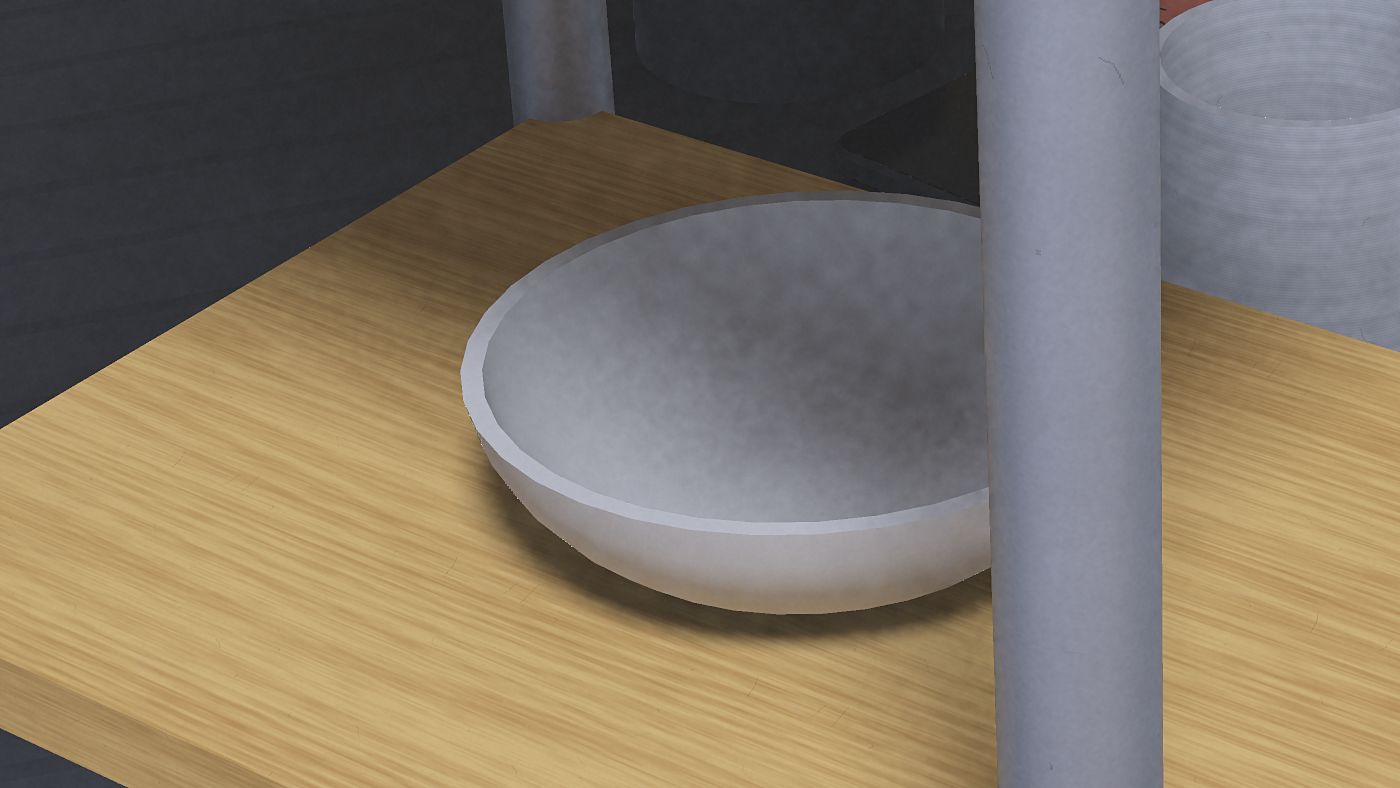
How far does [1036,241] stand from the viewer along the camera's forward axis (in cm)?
39.0

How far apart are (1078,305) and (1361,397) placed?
0.696 feet

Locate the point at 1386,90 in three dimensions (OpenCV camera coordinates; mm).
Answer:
(153, -67, 902)

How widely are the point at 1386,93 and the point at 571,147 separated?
282mm

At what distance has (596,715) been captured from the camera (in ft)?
1.760

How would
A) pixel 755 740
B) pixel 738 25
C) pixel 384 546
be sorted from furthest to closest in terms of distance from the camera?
pixel 738 25 → pixel 384 546 → pixel 755 740

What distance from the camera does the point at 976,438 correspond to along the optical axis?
1.910 ft

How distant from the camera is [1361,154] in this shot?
0.844m

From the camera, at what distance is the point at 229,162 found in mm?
1104

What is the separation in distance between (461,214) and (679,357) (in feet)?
0.262

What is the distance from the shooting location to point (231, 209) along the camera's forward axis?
3.541ft

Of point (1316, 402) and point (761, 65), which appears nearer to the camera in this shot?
point (1316, 402)

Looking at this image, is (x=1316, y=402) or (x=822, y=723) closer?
(x=822, y=723)

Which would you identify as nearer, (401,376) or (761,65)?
(401,376)

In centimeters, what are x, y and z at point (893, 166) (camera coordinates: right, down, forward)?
(5.1, -5.9, 105.9)

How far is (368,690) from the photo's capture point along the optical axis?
0.545 metres

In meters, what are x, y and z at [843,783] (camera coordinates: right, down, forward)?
(0.018, 0.050, 0.520)

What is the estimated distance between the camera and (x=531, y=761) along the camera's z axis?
0.528m

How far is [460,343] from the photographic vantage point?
626mm

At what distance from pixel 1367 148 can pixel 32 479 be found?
0.348m

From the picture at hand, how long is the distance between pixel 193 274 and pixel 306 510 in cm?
47.1

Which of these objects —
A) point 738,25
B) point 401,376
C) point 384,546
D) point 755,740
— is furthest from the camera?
point 738,25

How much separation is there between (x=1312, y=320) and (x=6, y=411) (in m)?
0.327
